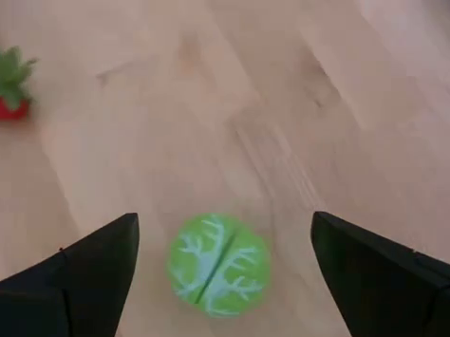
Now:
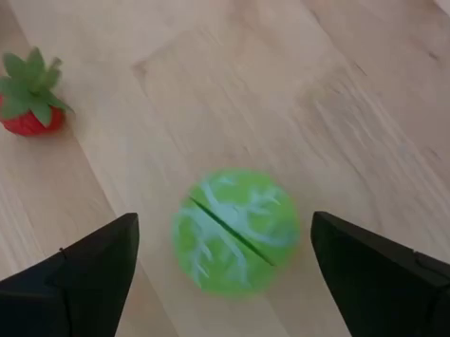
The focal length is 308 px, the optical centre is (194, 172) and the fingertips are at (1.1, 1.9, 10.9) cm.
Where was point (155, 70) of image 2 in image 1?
[114, 82]
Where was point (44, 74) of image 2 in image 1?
[16, 69]
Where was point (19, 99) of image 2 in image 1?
out of view
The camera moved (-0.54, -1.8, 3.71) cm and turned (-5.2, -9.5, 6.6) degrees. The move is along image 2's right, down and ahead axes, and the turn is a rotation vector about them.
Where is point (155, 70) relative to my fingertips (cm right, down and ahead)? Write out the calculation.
In image 1: (114, 82)
Lens distortion: small
Without the rotation = (114, 82) rotated by (5.2, 9.5, -6.6) degrees = (154, 61)
Shift in y = 61 - 70 = -9 px, too small to triangulate
Depth ≈ 16.9 cm
Right of the camera = (x - centre x) · depth / focal length = (155 - 194) · 16.9 / 308 = -2.1 cm
Down from the camera = (y - centre y) · depth / focal length = (70 - 172) · 16.9 / 308 = -5.6 cm
Offset = (right, down, depth) - fingertips = (-2.1, -5.6, 16.9) - (1.1, 1.9, 10.9) = (-3.2, -7.5, 6.0) cm
Between the fingers? no
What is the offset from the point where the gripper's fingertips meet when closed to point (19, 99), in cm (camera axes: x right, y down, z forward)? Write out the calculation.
In image 1: out of view, so can't triangulate
Depth ≈ 14.9 cm
Right of the camera ≈ -8.6 cm
Down from the camera ≈ -3.6 cm
Offset = (right, down, depth) - fingertips = (-8.6, -3.6, 14.9) - (1.1, 1.9, 10.9) = (-9.7, -5.5, 4.0) cm
Between the fingers? no
